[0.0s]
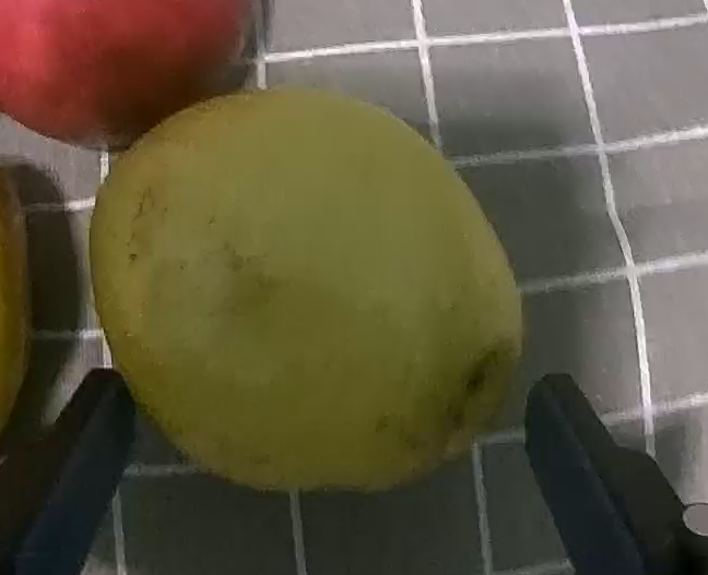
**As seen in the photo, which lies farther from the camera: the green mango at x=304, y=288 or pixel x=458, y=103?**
Pixel x=458, y=103.

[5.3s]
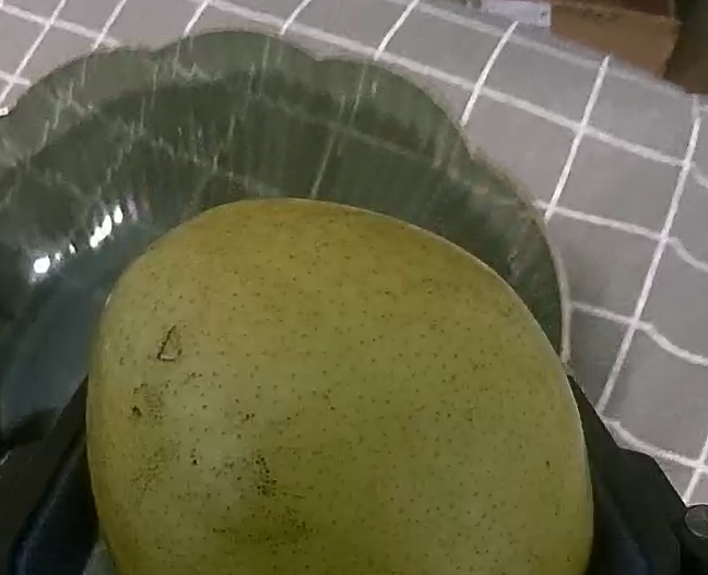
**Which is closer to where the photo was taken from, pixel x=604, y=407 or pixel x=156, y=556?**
Pixel x=156, y=556.

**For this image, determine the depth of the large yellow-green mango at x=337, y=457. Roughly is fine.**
64 mm.

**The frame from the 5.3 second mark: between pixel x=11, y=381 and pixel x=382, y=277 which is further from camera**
Pixel x=11, y=381.

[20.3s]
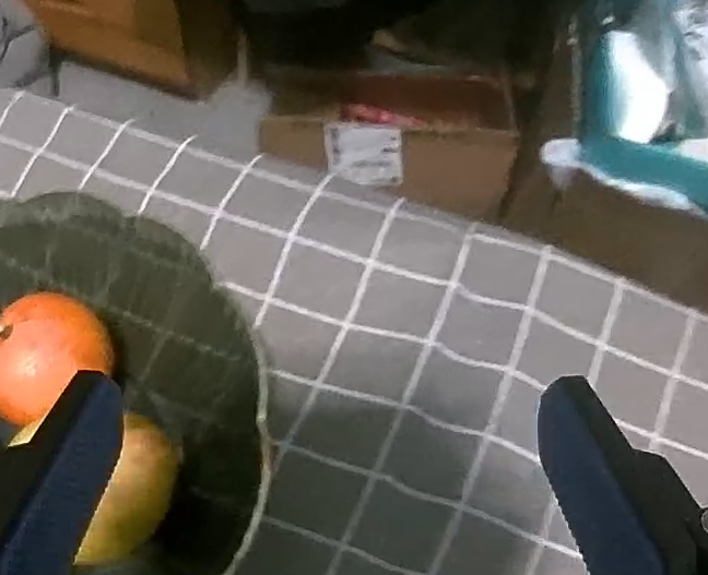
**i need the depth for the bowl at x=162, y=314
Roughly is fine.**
316 mm.

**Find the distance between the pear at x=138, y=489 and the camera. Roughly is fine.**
228 mm.

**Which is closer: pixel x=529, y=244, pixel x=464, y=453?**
Pixel x=464, y=453.

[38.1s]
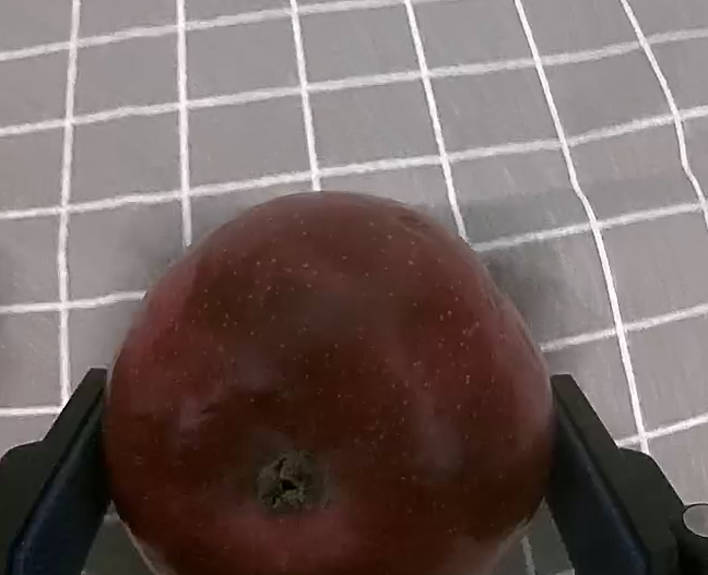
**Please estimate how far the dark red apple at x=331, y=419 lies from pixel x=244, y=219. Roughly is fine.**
34 mm.

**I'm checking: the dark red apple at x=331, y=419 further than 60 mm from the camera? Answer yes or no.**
Yes.

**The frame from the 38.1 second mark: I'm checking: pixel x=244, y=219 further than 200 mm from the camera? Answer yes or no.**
No.

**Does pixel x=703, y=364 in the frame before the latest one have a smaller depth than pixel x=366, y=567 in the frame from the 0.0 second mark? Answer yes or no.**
No.

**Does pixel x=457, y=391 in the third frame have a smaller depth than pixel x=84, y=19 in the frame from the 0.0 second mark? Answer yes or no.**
No.

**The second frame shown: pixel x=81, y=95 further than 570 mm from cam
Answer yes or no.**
No.

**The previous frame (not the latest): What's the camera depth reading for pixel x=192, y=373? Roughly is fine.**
303 mm.

